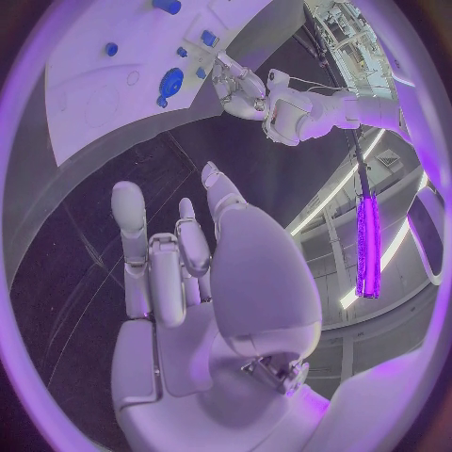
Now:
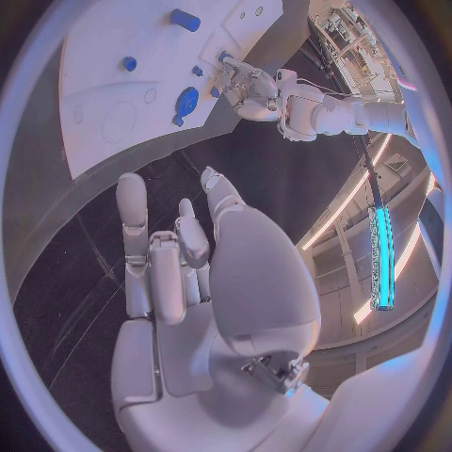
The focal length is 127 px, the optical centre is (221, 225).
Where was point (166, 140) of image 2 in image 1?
[150, 122]
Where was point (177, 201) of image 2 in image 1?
[164, 185]
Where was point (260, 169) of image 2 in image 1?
[249, 153]
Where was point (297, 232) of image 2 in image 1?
[285, 216]
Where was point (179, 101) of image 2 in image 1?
[163, 82]
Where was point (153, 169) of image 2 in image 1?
[140, 152]
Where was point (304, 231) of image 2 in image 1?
[293, 216]
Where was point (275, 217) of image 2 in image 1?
[263, 201]
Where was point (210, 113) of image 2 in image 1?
[197, 94]
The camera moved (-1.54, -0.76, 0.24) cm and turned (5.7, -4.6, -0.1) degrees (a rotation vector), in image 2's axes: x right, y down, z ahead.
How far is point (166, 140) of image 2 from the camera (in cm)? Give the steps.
Match in image 1: (150, 122)
Lens distortion: too large to triangulate
Estimated depth ≈ 28.8 cm
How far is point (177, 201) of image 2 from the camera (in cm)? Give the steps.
Match in image 1: (164, 185)
Lens distortion: too large to triangulate
Estimated depth ≈ 82.5 cm
